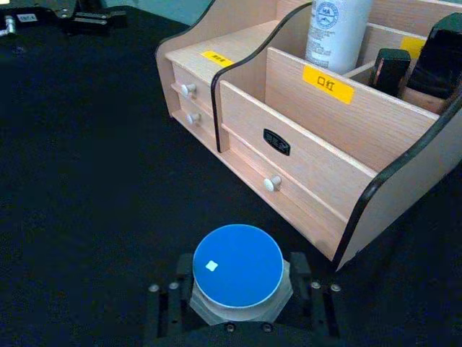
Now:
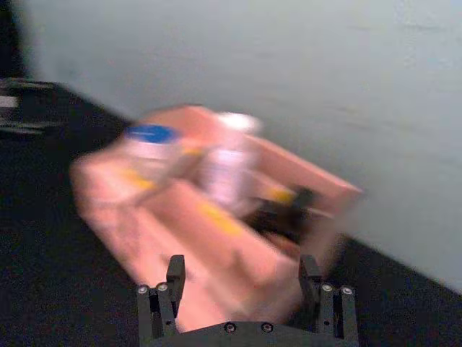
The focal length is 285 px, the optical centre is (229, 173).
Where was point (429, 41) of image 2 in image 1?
out of view
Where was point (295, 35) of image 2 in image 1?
out of view
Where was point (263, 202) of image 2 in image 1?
[390, 51]
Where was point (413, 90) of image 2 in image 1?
out of view
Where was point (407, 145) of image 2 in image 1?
out of view
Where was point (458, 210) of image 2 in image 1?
out of view
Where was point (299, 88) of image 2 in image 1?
out of view
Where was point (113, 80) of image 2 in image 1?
out of view
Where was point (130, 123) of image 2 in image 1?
hidden
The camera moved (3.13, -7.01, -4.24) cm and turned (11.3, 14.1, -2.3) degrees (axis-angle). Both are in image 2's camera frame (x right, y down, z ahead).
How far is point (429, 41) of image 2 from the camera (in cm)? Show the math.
Match in image 1: out of view, so can't triangulate
Depth ≈ 30.1 cm
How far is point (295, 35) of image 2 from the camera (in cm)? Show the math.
Match in image 1: out of view, so can't triangulate
Depth ≈ 38.3 cm
